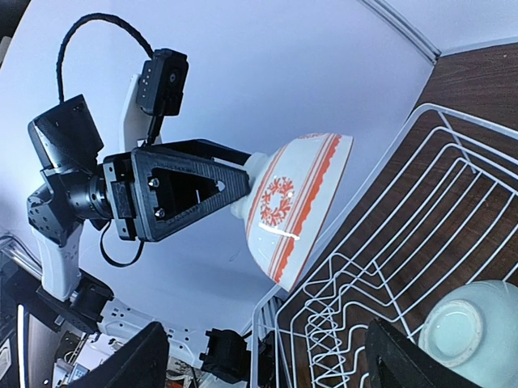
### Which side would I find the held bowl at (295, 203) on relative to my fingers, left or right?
Right

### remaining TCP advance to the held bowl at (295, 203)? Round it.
Approximately 6 cm

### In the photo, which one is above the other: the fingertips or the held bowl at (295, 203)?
The held bowl at (295, 203)

